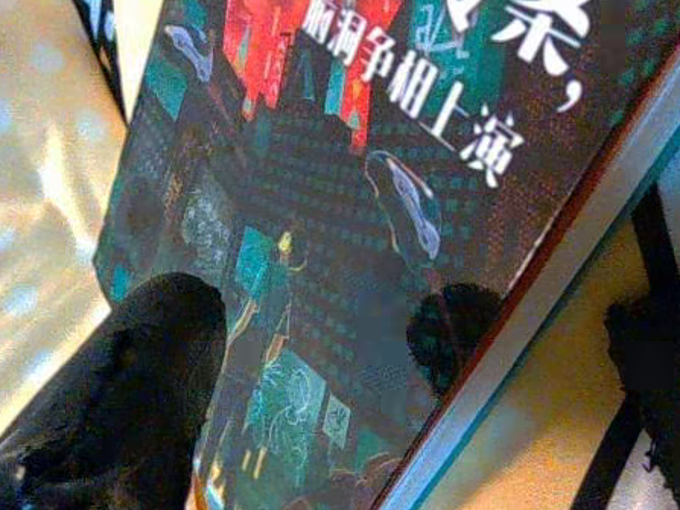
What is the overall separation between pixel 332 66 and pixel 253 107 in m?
0.034

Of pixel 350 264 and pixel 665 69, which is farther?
pixel 350 264

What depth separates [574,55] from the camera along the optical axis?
0.237 ft

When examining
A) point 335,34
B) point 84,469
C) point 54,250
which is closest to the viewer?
point 84,469

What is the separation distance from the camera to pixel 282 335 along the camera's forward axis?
0.453 ft

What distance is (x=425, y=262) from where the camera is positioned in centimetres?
9.7

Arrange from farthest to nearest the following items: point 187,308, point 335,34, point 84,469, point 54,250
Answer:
1. point 54,250
2. point 335,34
3. point 187,308
4. point 84,469

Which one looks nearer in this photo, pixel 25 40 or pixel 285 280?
pixel 285 280

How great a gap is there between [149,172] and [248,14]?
0.081 m

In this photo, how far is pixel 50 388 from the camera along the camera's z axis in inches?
2.74

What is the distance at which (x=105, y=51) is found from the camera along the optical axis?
26.8cm

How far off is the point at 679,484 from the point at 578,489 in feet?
0.101

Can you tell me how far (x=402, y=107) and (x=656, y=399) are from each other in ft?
0.186

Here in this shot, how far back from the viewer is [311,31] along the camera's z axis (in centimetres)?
12.0

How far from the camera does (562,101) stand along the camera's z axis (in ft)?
0.242

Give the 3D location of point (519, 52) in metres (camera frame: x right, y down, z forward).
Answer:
(0.023, -0.026, 0.079)

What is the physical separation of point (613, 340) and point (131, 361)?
0.224ft

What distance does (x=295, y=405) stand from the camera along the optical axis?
135 mm

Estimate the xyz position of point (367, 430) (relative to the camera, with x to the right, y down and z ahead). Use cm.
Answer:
(0.5, 3.2, 11.4)

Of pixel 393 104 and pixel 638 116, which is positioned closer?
pixel 638 116

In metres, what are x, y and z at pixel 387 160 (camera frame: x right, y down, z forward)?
(0.008, -0.016, 0.102)

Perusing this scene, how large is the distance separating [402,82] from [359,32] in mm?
16

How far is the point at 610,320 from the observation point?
0.096m
